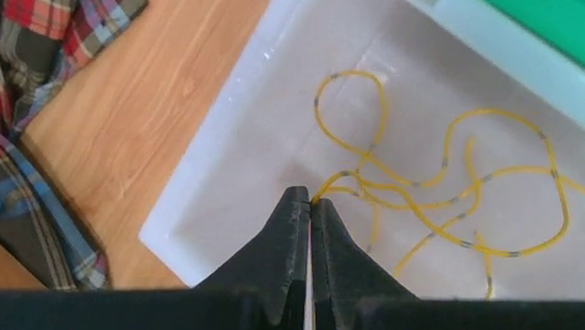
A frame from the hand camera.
depth to point (36,231): 28 cm.
point (175,17) vs point (460,70) farther: Point (175,17).
farther one between point (326,150) and point (47,199): Point (47,199).
point (353,94) depth (from camera): 22 cm.
3D dist point (47,199) to point (326,150): 16 cm.
distance from point (175,17) to point (460,70): 13 cm.
point (90,173) z distance from camera: 29 cm.
